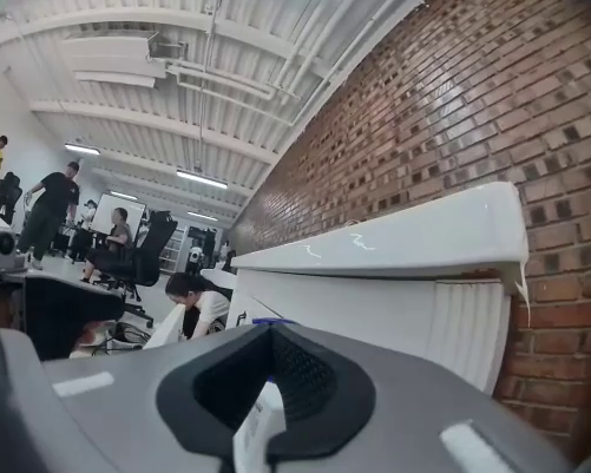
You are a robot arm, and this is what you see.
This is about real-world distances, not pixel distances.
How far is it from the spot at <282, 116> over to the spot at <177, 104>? Roughly 1.61 m.
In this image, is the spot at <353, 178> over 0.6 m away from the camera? Yes.
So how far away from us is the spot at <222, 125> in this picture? Roughly 2.39 m.
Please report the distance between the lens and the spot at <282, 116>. Roughly 2.07 m.
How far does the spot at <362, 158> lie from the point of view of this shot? Roughly 0.92 m.
